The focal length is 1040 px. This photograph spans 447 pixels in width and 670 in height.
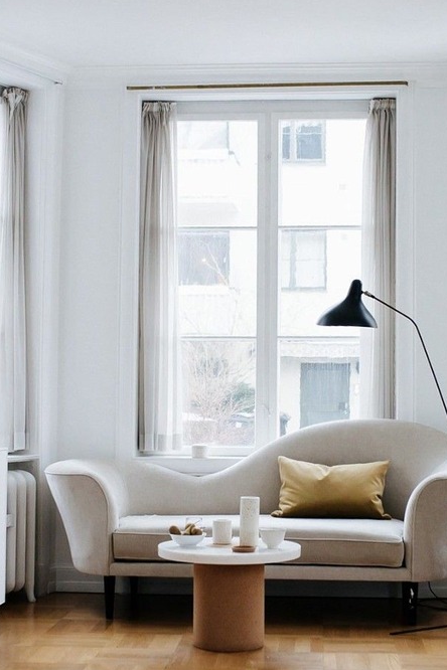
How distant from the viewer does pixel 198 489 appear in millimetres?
5454

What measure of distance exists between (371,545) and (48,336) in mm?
2115

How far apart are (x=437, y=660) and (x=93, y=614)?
177 cm

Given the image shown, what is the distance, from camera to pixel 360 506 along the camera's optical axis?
5.18 m

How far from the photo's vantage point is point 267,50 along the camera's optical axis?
5.44m

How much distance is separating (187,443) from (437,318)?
1.54 metres

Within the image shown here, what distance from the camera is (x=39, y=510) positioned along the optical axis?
560 cm

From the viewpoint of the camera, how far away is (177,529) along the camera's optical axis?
4.55 metres

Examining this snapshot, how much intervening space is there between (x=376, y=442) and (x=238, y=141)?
1.88 m

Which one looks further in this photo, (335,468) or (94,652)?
(335,468)

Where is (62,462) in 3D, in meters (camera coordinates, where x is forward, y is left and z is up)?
(5.22, 0.80, -0.64)

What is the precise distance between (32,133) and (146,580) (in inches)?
99.5

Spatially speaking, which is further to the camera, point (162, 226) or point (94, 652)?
point (162, 226)

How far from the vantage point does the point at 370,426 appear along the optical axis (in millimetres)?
5499

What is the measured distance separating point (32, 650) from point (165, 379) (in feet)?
5.95

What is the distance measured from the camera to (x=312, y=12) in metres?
4.83

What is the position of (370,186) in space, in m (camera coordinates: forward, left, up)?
(5.71, -0.81, 0.82)

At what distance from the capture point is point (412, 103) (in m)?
5.68

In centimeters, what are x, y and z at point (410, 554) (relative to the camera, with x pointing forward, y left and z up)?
(472, -85, -100)

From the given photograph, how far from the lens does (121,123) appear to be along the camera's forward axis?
583 cm
